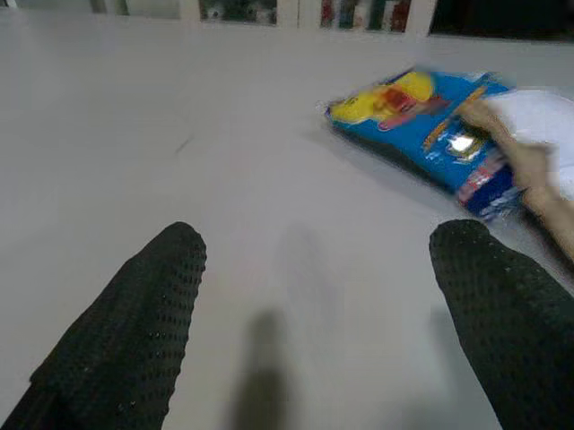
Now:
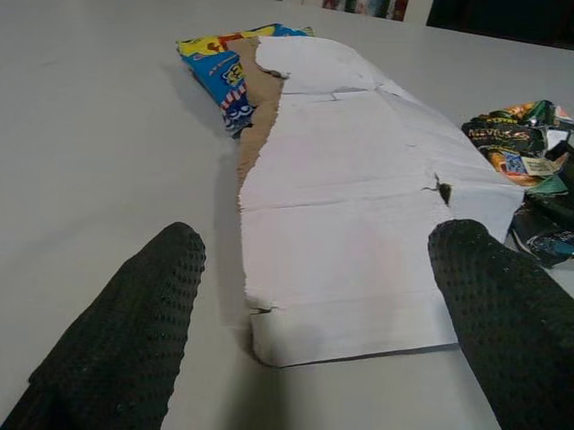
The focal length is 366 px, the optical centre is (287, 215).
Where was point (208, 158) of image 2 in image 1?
hidden
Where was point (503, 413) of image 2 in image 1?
on the gripper
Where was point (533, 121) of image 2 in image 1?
out of view
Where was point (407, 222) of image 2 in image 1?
out of view
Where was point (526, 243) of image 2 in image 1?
out of view
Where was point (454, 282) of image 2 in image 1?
on the gripper
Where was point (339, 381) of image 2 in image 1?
out of view
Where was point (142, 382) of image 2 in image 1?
on the gripper
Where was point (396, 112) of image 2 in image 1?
out of view
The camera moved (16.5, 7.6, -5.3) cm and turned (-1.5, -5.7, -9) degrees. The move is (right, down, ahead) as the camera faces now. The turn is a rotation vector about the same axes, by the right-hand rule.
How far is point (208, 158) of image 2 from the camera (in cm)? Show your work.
Match in image 1: hidden, so can't triangulate
Estimated depth: about 21.3 cm
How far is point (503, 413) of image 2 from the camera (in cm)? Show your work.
Match in image 1: it moves with the camera, so can't triangulate
Estimated depth: about 6.8 cm
